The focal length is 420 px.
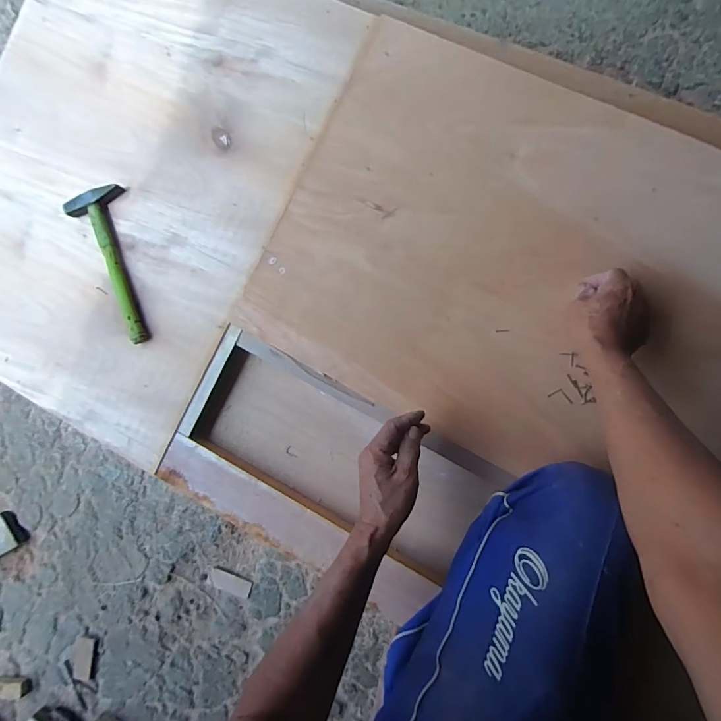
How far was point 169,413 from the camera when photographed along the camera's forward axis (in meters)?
0.624

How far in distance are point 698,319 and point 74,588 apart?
1.081 metres

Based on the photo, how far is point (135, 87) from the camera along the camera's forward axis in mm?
634

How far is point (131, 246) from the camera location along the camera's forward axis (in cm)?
63.6

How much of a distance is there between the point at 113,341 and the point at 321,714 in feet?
1.800

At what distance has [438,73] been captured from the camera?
1.854 feet

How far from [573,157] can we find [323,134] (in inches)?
13.37

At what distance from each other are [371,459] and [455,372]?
0.183 metres

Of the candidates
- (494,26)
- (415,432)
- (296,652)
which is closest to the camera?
(296,652)

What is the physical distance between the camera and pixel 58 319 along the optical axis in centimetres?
64.5

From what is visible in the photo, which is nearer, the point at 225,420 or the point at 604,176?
the point at 604,176

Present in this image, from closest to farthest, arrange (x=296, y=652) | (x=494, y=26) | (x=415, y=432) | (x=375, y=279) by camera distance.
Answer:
(x=296, y=652) → (x=415, y=432) → (x=375, y=279) → (x=494, y=26)

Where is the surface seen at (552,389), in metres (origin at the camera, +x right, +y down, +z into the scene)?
(0.255, 0.038, 0.555)

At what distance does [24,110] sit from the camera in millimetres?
654

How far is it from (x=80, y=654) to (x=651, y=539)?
929mm

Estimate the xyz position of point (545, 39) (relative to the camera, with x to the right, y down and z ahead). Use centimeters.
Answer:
(28.6, -49.6, 64.6)

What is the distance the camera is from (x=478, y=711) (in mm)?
387

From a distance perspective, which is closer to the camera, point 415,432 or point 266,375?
point 415,432

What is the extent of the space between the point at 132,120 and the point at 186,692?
94.8 centimetres

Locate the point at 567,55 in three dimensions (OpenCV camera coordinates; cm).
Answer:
(31.8, -46.9, 64.4)

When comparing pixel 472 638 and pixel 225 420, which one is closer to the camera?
pixel 472 638

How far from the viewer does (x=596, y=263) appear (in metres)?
0.552

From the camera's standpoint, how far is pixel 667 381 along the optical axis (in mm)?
539
